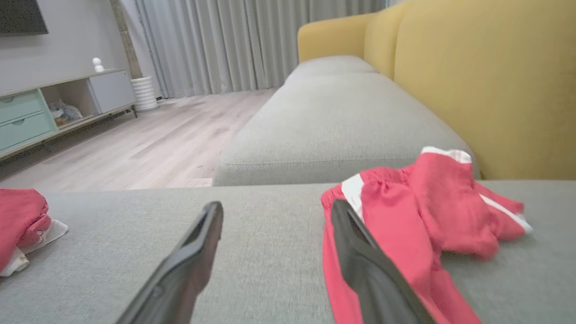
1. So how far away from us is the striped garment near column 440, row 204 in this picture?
0.24 m
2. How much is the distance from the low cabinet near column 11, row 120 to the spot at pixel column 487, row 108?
2.43 m
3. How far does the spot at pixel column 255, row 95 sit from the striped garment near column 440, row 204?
3.16 m
